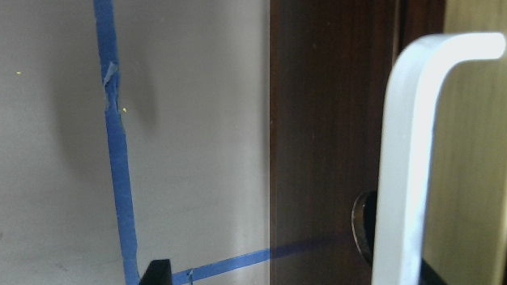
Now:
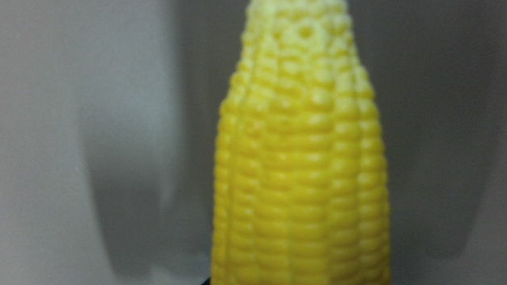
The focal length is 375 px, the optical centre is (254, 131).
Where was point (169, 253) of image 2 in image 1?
out of view
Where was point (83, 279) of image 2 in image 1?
out of view
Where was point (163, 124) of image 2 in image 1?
out of view
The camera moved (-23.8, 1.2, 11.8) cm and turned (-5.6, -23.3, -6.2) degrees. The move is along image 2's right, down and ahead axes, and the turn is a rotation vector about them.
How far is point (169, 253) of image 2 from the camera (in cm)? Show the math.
Same point in image 1: out of view, so can't triangulate
Depth ≈ 14.2 cm
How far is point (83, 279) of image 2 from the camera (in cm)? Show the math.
Same point in image 1: out of view, so can't triangulate
Depth ≈ 14.6 cm
